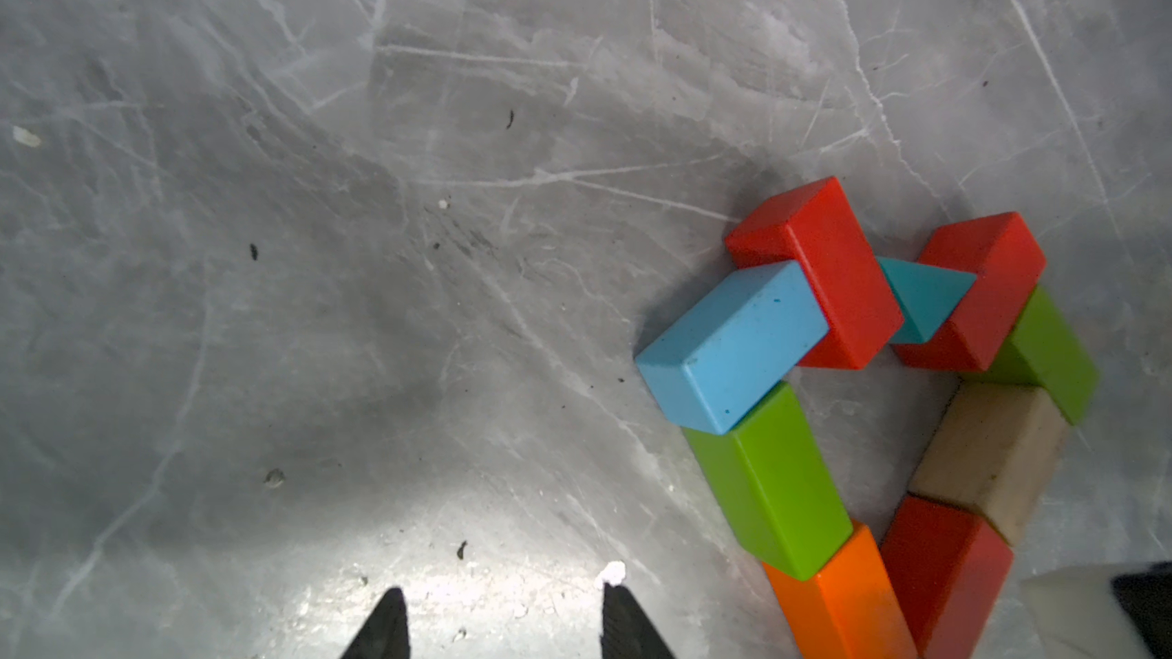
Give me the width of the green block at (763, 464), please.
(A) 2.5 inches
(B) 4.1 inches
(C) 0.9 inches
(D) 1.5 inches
(D)
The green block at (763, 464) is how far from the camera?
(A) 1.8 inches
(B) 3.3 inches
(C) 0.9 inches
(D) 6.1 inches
(D)
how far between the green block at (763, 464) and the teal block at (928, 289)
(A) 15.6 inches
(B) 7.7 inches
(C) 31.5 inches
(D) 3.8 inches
(D)
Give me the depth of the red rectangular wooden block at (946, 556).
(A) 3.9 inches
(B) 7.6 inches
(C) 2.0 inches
(B)
